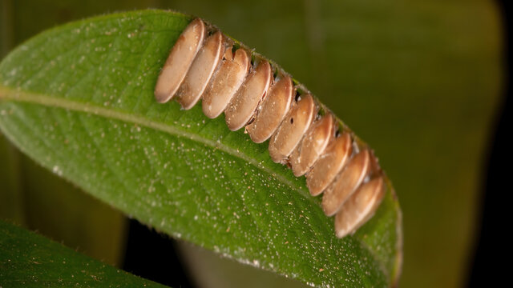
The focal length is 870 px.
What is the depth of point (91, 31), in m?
0.052
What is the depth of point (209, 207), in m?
0.052
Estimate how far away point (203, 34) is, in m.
0.050
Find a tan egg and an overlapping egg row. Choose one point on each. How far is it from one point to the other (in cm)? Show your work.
Tan egg: at (179, 61), depth ≈ 5.1 cm
Overlapping egg row: at (275, 119), depth ≈ 5.0 cm
Gap in the image plane ≈ 0.7 cm
Depth gap = 5.1 - 5.0 = 0.1 cm
Straight-line distance = sqrt(gap in the image plane^2 + depth gap^2) = sqrt(0.7^2 + 0.1^2) = 0.7 cm
